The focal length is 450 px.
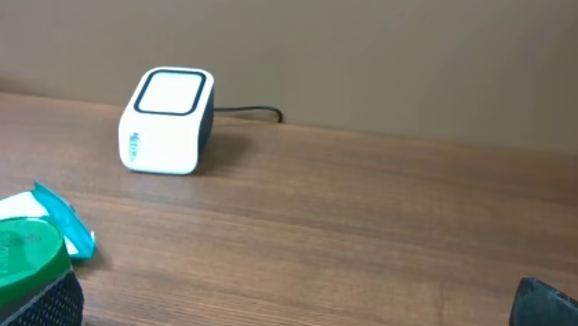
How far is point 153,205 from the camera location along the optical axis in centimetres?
45.6

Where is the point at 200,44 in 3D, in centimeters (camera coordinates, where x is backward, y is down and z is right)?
(-61.5, -16.4, -12.2)

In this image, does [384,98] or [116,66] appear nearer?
[384,98]

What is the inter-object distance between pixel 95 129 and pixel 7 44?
225mm

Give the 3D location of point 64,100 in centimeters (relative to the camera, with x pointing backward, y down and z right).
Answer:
(-69.7, -9.9, -35.1)

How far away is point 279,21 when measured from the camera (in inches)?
22.76

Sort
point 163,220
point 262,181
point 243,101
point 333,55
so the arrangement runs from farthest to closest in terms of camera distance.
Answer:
point 243,101
point 333,55
point 262,181
point 163,220

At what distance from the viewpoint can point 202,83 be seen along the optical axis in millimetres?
536

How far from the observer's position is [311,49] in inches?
23.19

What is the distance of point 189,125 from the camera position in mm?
488

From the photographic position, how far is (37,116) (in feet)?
2.078

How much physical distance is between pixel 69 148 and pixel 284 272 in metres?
0.337

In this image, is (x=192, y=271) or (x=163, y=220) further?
(x=163, y=220)

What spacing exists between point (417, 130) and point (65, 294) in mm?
576

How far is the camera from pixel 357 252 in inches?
15.96

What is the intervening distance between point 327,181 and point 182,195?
0.159 meters

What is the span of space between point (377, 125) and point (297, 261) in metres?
0.295

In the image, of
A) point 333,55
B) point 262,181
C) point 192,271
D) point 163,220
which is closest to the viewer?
point 192,271

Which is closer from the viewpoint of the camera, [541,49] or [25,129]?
[541,49]

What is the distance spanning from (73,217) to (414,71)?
16.94 inches

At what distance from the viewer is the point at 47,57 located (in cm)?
66.9

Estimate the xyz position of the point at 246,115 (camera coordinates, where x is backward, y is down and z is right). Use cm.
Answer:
(-65.5, -7.0, -6.2)

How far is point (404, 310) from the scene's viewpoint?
0.347 metres
